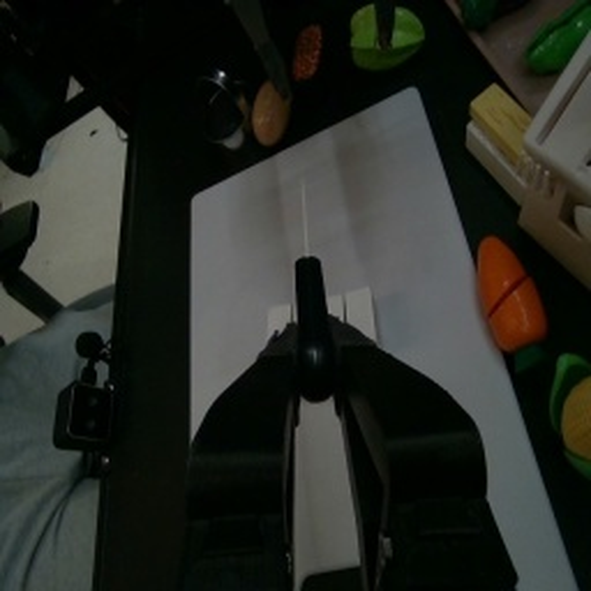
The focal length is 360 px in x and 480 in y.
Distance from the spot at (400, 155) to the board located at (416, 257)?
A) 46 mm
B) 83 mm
B) 83 mm
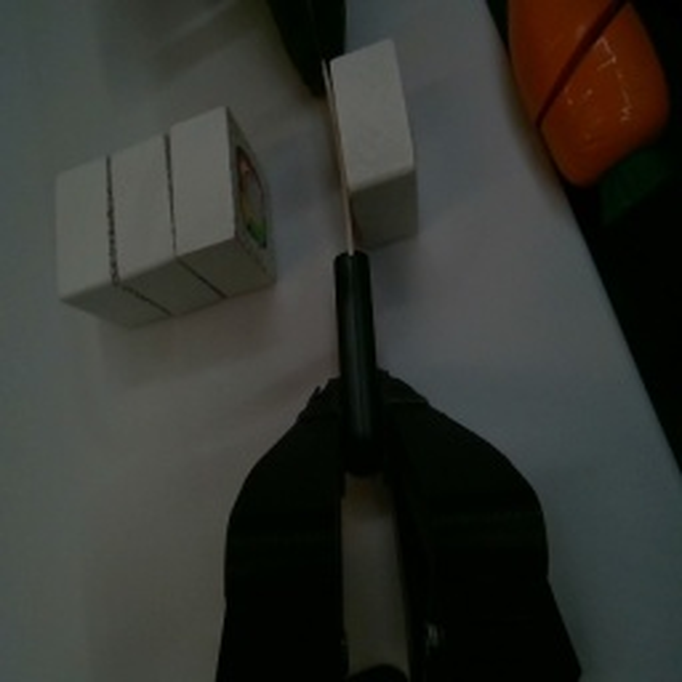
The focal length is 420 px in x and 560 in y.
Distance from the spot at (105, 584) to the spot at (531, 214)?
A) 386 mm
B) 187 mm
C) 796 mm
B) 187 mm
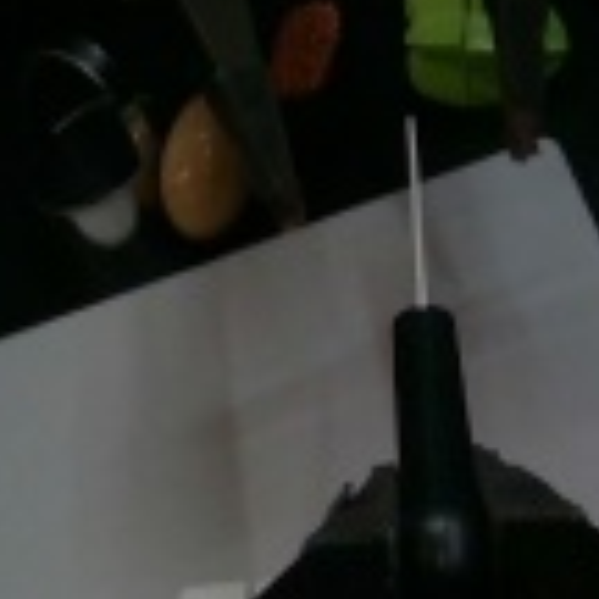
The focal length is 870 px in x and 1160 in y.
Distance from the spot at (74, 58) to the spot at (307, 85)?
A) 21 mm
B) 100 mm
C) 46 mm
B) 100 mm
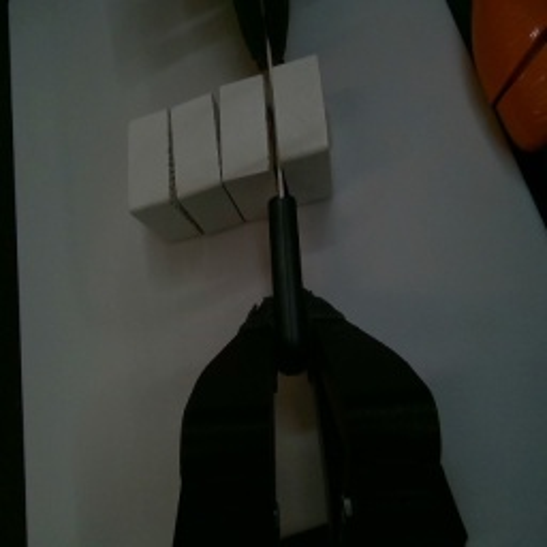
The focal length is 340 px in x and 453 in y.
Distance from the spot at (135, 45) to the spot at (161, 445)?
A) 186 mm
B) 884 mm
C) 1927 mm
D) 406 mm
A) 186 mm
